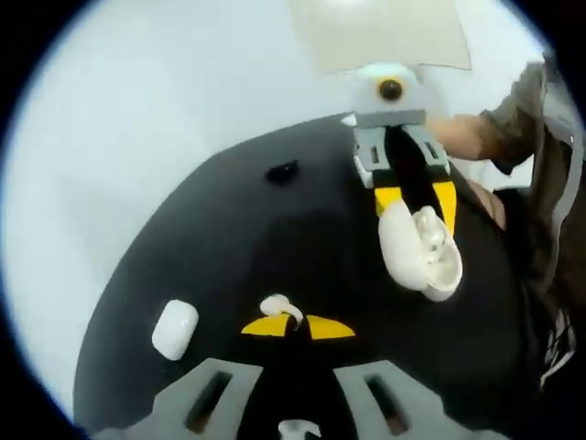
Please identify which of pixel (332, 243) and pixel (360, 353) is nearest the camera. pixel (360, 353)
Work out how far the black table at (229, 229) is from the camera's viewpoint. 0.24 m
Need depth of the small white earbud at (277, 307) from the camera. 0.11 m
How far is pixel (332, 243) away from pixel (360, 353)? 0.11 m
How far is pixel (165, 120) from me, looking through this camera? 0.49 m
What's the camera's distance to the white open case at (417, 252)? 0.09 m
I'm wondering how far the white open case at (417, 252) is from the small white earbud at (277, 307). 0.09 m
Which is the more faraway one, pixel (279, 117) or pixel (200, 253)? pixel (279, 117)
